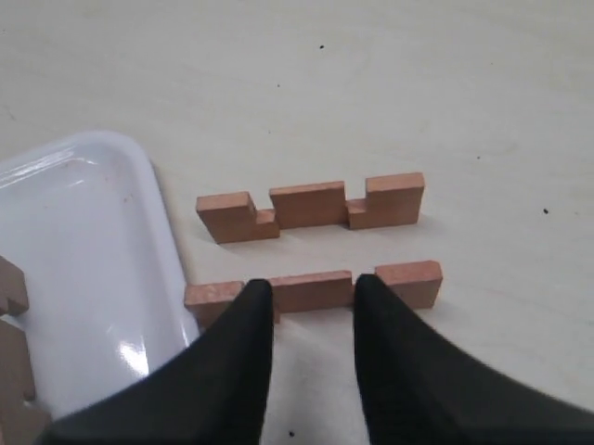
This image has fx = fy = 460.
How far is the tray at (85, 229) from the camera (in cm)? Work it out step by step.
Actual size ~ 5.8 cm
Edge pixels: (28, 287), (174, 245)
Size in the image = sqrt((174 - 28)**2 + (287 - 245)**2) = 152 px
Distance = focal length * actual size / size in the image = 460 * 5.8 / 152 = 17.6 cm
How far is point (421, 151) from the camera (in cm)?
18.4
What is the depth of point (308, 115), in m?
0.202
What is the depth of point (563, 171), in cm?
17.1
